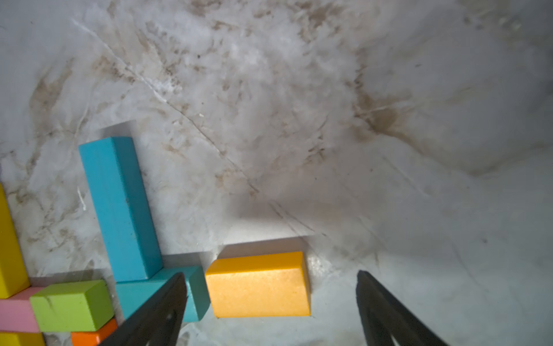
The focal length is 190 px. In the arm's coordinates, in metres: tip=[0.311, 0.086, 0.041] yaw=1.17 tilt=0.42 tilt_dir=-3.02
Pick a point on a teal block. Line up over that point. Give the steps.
Teal block: pixel (196, 289)
Where the gripper would land: (278, 267)
Error right in the picture ≈ -0.055 m
Error up in the picture ≈ -0.023 m
Picture right, in the arm's axes = (cos(yaw), sin(yaw)) = (cos(1.17), sin(1.17)) = (0.390, 0.921)
Picture up, in the arm's axes = (-sin(yaw), cos(yaw)) = (-0.921, 0.390)
Move = error right · picture right + error up · picture up = -0.055 · (0.390, 0.921) + (-0.023) · (-0.921, 0.390) = (0.000, -0.060) m
New position = tip + move = (0.311, 0.086) + (0.000, -0.060) = (0.311, 0.026) m
Distance to move = √(0.000² + (-0.060)²) = 0.060 m
Lined up already (within 0.02 m)? 0.060 ≥ 0.02, so no
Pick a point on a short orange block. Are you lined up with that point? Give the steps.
Short orange block: pixel (259, 285)
Where the gripper would land: (278, 267)
Error right in the picture ≈ -0.011 m
Error up in the picture ≈ -0.011 m
Picture right, in the arm's axes = (cos(yaw), sin(yaw)) = (cos(1.17), sin(1.17)) = (0.390, 0.921)
Picture up, in the arm's axes = (-sin(yaw), cos(yaw)) = (-0.921, 0.390)
Move = error right · picture right + error up · picture up = -0.011 · (0.390, 0.921) + (-0.011) · (-0.921, 0.390) = (0.006, -0.014) m
New position = tip + move = (0.311, 0.086) + (0.006, -0.014) = (0.317, 0.072) m
Distance to move = √(0.006² + (-0.014)²) = 0.015 m
Lined up (within 0.02 m)? 0.015 < 0.02, so yes
